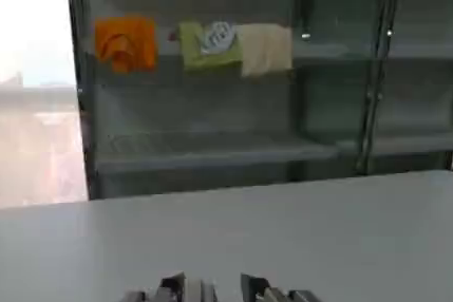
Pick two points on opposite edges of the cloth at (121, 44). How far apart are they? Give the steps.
Real size: about 18.1 cm
Opposite edges: (95, 47), (156, 41)
Size in the image = sqrt((156 - 95)^2 + (47 - 41)^2) = 61 px
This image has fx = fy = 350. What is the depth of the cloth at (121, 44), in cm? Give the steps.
Distance from the camera = focal length * real size / size in the image = 350 * 18.1 / 61 = 103.9 cm
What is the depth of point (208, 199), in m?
0.62
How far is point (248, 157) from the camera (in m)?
1.23
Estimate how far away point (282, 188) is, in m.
0.68
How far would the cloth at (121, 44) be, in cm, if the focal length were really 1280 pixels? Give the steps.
Distance from the camera = focal length * real size / size in the image = 1280 * 18.1 / 61 = 379.8 cm
